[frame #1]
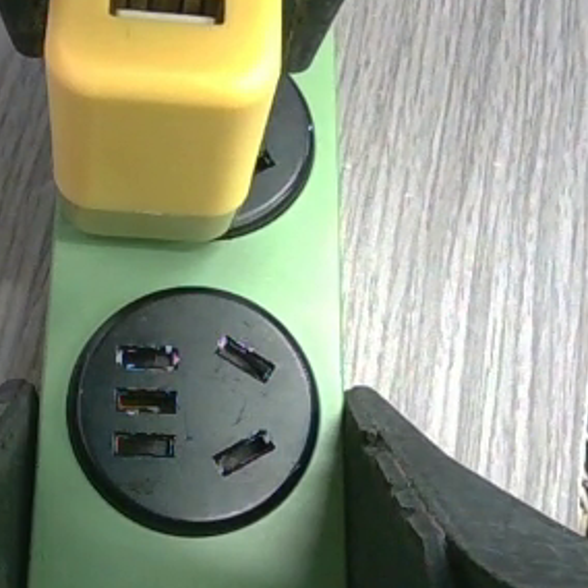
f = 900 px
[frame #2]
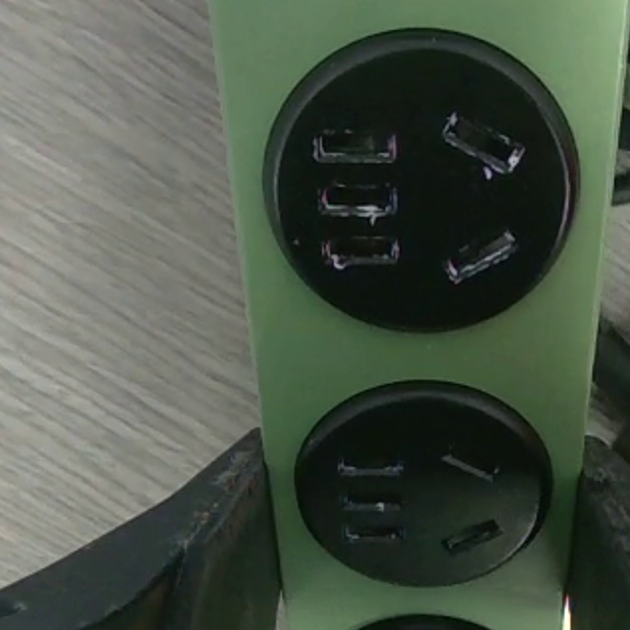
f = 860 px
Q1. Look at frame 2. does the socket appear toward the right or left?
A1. right

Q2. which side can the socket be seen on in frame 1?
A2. left

